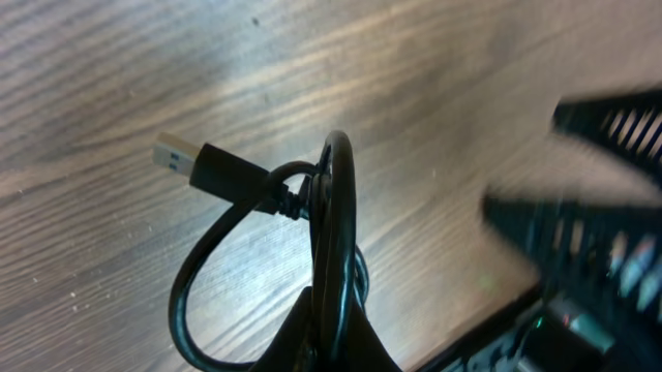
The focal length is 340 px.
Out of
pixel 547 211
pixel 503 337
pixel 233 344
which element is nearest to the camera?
pixel 547 211

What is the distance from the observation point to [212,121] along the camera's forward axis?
21.7 centimetres

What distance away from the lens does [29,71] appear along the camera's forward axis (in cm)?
17.5

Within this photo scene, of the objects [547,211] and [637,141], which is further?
[637,141]

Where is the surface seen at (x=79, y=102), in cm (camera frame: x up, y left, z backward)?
(4.7, 14.2, -18.7)

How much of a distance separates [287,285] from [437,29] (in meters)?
0.24

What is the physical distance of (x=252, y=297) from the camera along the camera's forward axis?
272 millimetres

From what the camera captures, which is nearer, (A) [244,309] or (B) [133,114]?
(B) [133,114]

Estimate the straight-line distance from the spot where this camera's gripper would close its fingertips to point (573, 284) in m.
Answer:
0.07

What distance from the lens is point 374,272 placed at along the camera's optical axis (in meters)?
0.31

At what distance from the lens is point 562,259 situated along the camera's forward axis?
102mm

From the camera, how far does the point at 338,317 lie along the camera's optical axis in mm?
69

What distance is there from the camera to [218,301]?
0.26 metres

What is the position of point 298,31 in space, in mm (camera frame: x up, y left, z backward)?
(101, 22, -218)

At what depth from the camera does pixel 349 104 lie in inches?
9.79

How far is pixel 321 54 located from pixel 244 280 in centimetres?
17.9

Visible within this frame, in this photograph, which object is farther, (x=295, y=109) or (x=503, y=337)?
(x=503, y=337)

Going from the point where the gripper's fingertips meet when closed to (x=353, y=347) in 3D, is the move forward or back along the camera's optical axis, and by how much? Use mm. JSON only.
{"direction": "back", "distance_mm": 34}

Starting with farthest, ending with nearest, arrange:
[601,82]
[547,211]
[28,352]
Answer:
[601,82] → [28,352] → [547,211]

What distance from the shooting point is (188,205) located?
0.749ft

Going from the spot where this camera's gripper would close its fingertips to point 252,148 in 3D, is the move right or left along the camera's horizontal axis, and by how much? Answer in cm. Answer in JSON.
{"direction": "left", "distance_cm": 5.4}

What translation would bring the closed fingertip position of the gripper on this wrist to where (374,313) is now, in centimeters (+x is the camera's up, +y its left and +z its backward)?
(-9.2, -4.3, -23.6)

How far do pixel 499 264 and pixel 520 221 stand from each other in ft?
1.03

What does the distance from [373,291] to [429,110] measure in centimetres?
17.4

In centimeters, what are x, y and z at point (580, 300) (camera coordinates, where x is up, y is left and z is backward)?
(-3.4, -7.6, -10.1)

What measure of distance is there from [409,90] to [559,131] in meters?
0.12

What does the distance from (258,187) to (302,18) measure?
0.16 meters
